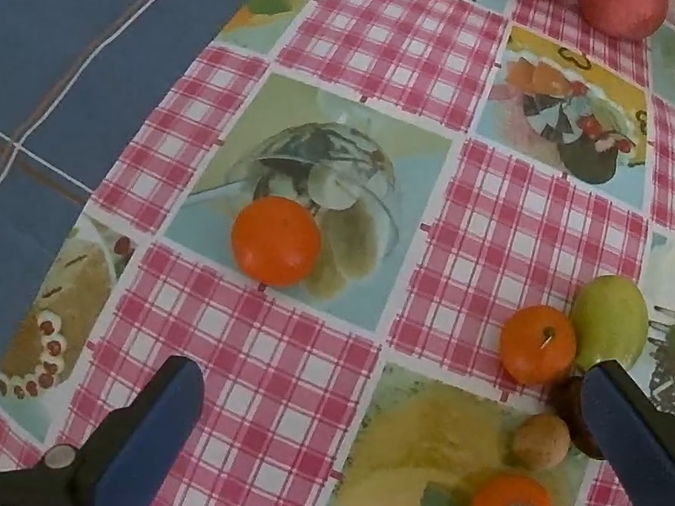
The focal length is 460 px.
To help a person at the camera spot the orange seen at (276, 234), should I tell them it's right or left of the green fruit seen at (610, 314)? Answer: left
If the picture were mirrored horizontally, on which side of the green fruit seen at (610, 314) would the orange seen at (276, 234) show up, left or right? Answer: right
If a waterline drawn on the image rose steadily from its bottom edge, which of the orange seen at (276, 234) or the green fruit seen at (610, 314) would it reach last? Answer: the orange
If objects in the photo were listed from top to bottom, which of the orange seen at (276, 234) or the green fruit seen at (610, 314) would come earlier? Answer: the orange
